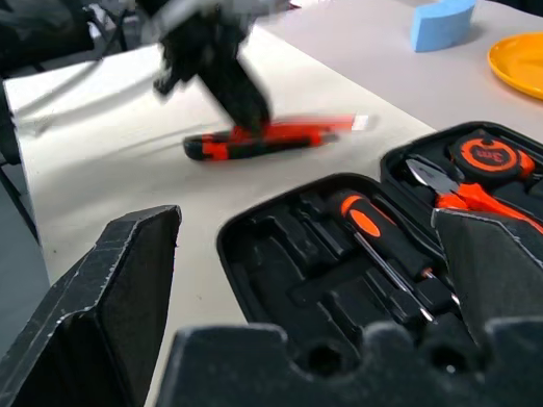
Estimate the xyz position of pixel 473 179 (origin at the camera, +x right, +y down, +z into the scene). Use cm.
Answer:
(16.2, -1.9, 32.5)

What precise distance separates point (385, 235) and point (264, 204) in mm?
91

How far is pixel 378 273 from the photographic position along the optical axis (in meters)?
0.27

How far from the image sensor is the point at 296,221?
1.026 ft

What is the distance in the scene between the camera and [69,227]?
35.6 centimetres

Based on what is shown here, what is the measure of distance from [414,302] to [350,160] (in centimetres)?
17.9

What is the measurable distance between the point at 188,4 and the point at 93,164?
0.22 metres

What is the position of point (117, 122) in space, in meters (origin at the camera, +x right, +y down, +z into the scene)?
(-0.180, -0.095, 0.485)

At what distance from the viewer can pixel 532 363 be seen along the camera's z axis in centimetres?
4.6

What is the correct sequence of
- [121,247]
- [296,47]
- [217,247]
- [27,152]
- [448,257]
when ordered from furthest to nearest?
[296,47] > [27,152] > [217,247] > [448,257] > [121,247]

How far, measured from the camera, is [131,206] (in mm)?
369

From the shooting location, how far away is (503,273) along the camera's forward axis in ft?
0.24

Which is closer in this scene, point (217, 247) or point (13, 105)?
point (217, 247)

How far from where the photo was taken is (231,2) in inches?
10.40

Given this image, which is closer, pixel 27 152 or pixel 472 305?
pixel 472 305

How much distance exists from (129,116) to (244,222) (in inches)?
10.45

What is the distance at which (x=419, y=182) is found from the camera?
1.067 feet

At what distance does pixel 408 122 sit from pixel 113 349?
0.42 metres

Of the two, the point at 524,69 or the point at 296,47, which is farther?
the point at 296,47

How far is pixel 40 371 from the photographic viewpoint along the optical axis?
0.176 ft

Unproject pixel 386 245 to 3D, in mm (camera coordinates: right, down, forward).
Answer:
(79, 29, 283)

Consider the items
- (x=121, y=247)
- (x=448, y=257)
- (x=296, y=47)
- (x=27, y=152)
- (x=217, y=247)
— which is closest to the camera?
(x=121, y=247)
